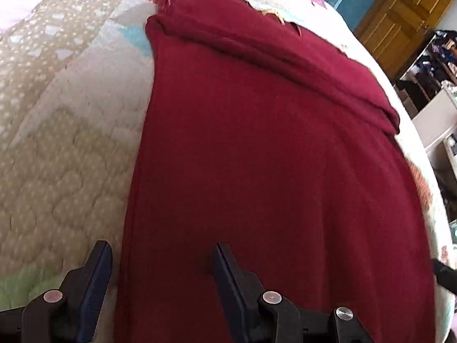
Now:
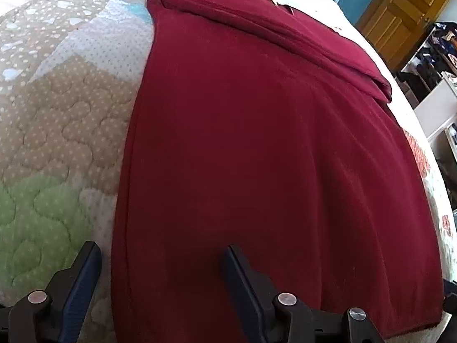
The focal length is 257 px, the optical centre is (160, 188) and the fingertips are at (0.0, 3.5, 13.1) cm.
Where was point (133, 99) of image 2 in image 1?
[132, 168]
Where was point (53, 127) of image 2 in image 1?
[42, 207]
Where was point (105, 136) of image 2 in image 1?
[100, 220]
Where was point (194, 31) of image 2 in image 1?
[199, 67]
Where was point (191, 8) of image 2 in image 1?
[195, 35]
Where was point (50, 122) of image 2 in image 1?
[38, 199]
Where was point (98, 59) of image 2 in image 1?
[90, 111]
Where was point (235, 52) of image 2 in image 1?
[244, 94]
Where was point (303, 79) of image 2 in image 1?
[312, 117]
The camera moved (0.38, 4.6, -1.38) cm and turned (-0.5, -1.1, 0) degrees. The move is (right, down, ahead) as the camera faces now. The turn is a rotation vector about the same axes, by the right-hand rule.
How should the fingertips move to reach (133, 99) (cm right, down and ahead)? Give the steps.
In image 1: (132, 168)
Lens distortion: small
Corrected for the turn = (132, 168) rotated by (0.5, 1.1, 0) degrees = (137, 166)
Shift in y = 166 - 99 = 67 px
Pixels from centre = 166 - 188 = -22 px
Depth = (focal length * move down - pixels from centre * move ahead) / shift = (257 * 4.6 - (-22) * (-1.38)) / 67 = (1182.2 - 30.36) / 67 = 1151.84 / 67 = 17.2 cm
Right of the camera ≈ -1.9 cm
Down from the camera ≈ -6.3 cm
Offset = (right, down, depth) - fingertips = (-1.9, -6.3, 17.2) - (0.0, 3.5, 13.1) = (-1.9, -9.8, 4.1) cm
Is that point where the fingertips would close? no
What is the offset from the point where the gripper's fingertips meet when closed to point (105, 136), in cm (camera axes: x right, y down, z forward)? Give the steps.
In image 1: (100, 220)
Lens distortion: small
Corrected for the turn = (100, 220) rotated by (0.5, 1.1, 0) degrees = (105, 218)
Shift in y = 218 - 136 = 82 px
Pixels from centre = 218 - 188 = 30 px
Depth = (focal length * move down - pixels from centre * move ahead) / shift = (257 * 4.6 - 30 * (-1.38)) / 82 = (1182.2 - (-41.4)) / 82 = 1223.6 / 82 = 14.9 cm
Right of the camera = (x - centre x) * depth / focal length = (105 - 160) * 14.9 / 257 = -3.2 cm
Down from the camera = (y - centre y) * depth / focal length = (136 - 188) * 14.9 / 257 = -3.0 cm
Offset = (right, down, depth) - fingertips = (-3.2, -3.0, 14.9) - (0.0, 3.5, 13.1) = (-3.2, -6.5, 1.8) cm
Is that point where the fingertips would close? no
